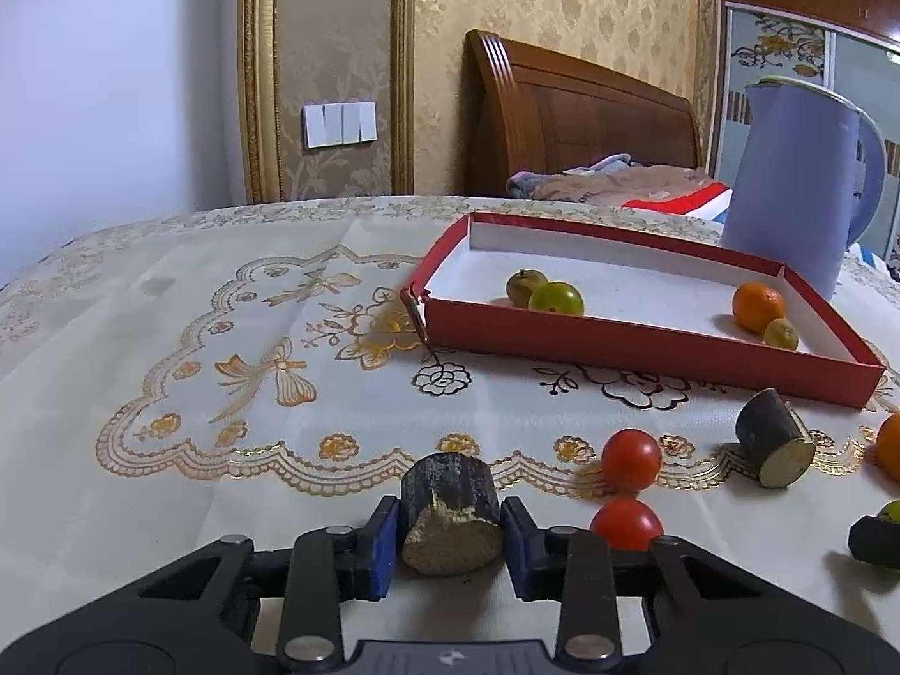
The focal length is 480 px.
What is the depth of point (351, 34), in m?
0.77
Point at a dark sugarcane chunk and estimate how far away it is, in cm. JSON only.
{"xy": [449, 497], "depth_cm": 14.2}
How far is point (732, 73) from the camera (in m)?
2.54
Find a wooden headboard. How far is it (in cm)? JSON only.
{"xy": [552, 110], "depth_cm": 124.6}
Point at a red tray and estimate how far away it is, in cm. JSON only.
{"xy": [655, 295], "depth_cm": 36.2}
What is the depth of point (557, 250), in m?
0.42
